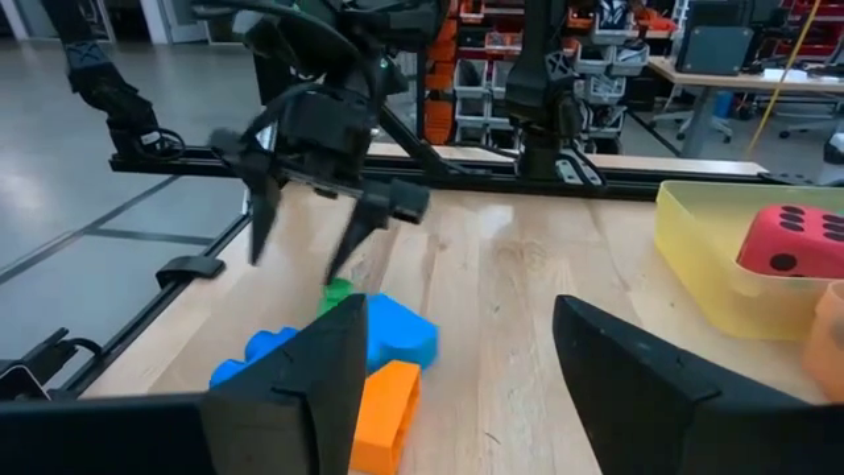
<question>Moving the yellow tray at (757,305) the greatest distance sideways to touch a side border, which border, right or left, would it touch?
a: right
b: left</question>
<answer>b</answer>
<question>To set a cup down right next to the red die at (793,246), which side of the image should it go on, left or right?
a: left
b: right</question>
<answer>b</answer>
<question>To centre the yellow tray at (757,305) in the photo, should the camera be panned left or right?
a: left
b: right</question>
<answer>b</answer>
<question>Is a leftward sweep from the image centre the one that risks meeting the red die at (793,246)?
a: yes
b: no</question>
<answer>b</answer>
